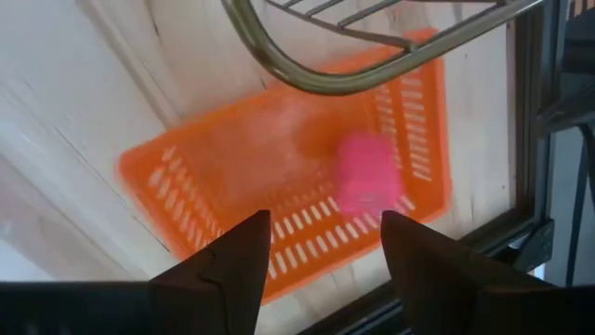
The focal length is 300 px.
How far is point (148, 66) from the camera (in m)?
0.16
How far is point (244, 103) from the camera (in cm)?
18.0
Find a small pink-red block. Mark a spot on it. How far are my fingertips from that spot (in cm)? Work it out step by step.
Where the fingertips would meet: at (327, 220), depth ≈ 10.9 cm
Small pink-red block: at (369, 174), depth ≈ 19.4 cm
Forward = object depth - fingertip depth = 19.4 - 10.9 = 8.5 cm
Right of the fingertips ≈ 3.5 cm
Down from the fingertips ≈ -1.5 cm
Total distance = √(forward² + right² + down²) = √(8.5² + 3.5² + (-1.5)²) = 9.3 cm
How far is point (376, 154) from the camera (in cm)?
19.2
